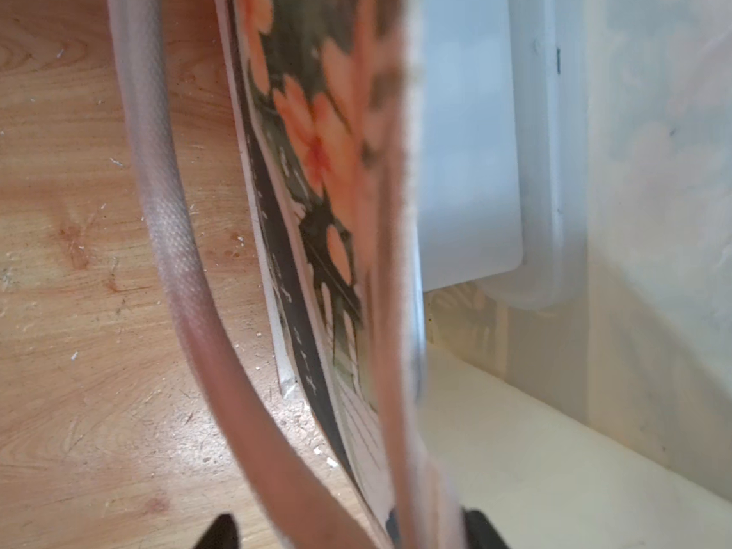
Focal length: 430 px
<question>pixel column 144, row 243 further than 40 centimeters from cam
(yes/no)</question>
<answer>no</answer>
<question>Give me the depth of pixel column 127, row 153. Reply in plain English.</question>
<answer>24.9 centimeters.</answer>
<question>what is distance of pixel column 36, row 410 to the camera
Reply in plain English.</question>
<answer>24.5 centimeters.</answer>
